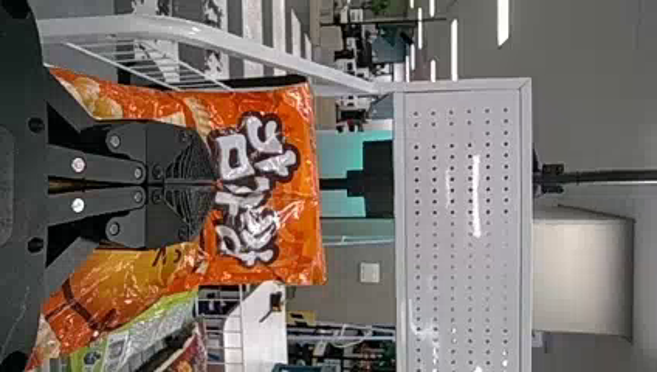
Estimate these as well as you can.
Does the gap between the lens and the surface at (225, 203) exceed 0.1 m? Reply YES or NO.
YES
Please report the distance between the lens and the orange snack bag at (299, 256). No need to be exact.
Its depth is about 0.30 m.
Guess how far the surface at (292, 115) is from the lens. No need to be exact.
Approximately 0.29 m.
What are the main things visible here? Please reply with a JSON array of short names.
["black gripper", "orange snack bag", "green package", "white perforated panel", "white wire rack", "ceiling lights"]
In three-dimensional space, how far apart are the surface at (225, 203) and the surface at (313, 251)? No need to be exact.
That's roughly 0.09 m.
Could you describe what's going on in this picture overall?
A black gripper is holding a shiny snack bag with large white lettering in front of a white shelf unit with a perforated panel. The view is turned on its side, and other packages sit near the gripper. Behind the shelf is an indoor space with ceiling lights and some cluttered work areas.
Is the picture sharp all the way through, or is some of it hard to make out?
The image is a bit soft and grainy, and the small details in the background are hard to make out.
